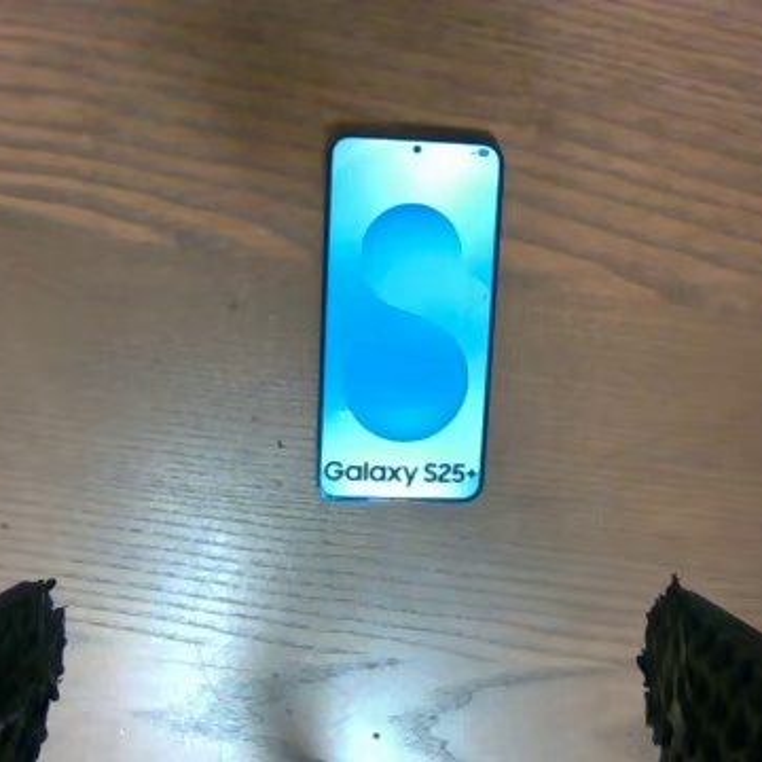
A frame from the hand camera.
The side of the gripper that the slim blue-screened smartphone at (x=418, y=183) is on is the right.
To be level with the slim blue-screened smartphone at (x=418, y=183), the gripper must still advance 9.0 in.
